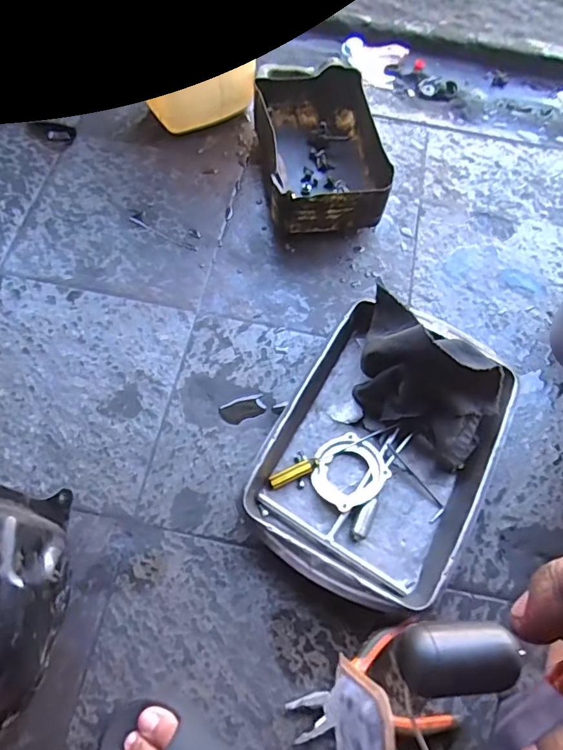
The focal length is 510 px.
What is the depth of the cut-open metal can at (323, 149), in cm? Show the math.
Edge pixels: (324, 65), (323, 233)
Actual span ≈ 27.0 cm
Span in the image = √((324 - 323)² + (233 - 65)²) = 168 px
Distance from the camera = focal length × actual span / span in the image = 510 × 27.0 / 168 = 82.0 cm
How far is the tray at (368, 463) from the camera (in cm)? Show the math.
Edge pixels: (448, 324), (319, 585)
Actual span ≈ 36.0 cm
Span in the image = √((448 - 319)² + (585 - 324)²) = 291 px
Distance from the camera = focal length × actual span / span in the image = 510 × 36.0 / 291 = 63.1 cm
